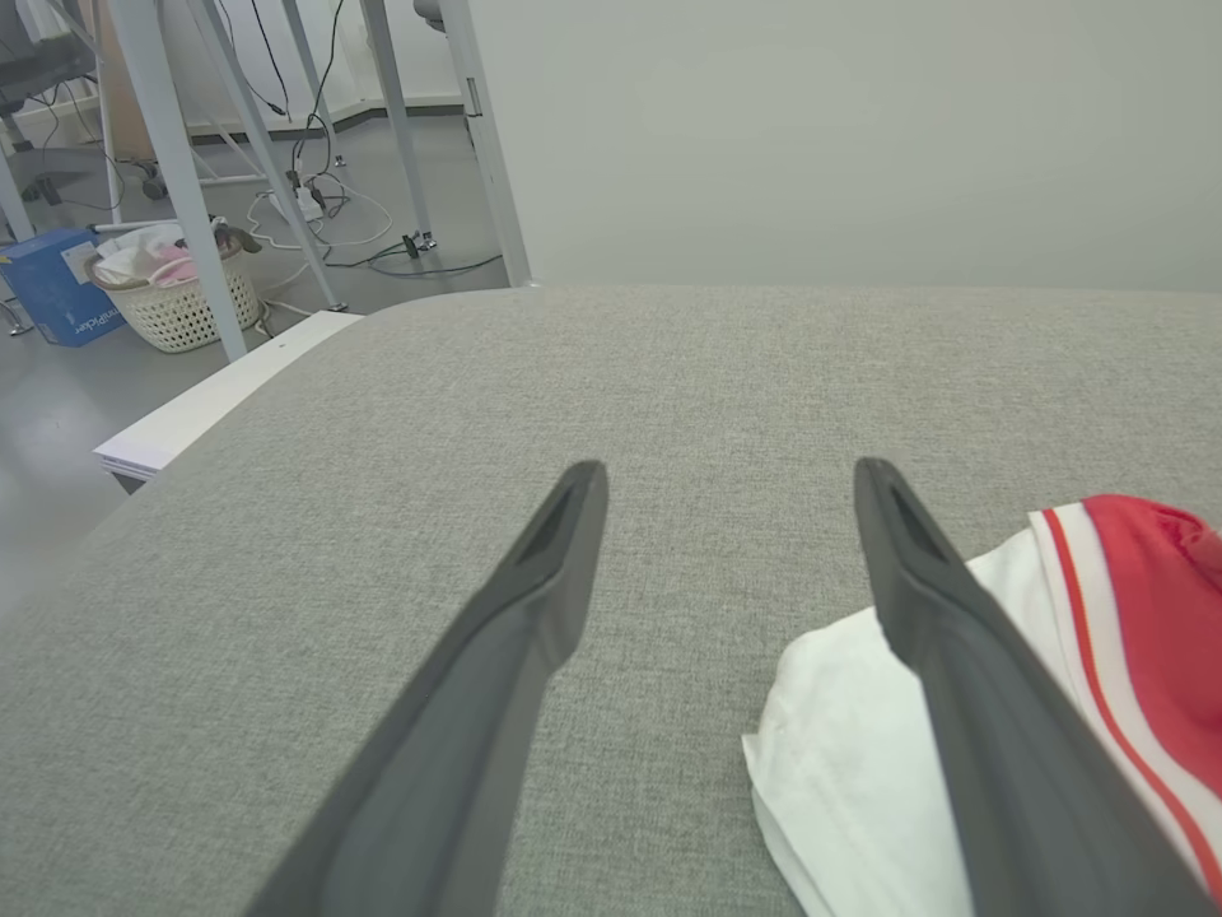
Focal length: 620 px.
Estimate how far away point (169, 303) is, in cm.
110.0
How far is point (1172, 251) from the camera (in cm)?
58.3
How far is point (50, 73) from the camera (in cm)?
169.4
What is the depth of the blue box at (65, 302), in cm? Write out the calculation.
True size ≈ 22.0 cm
Edge pixels: (39, 234), (82, 344)
Apparent size = √((82 - 39)² + (344 - 234)²) = 118 px
Depth = focal length × true size / apparent size = 620 × 22.0 / 118 = 115.6 cm
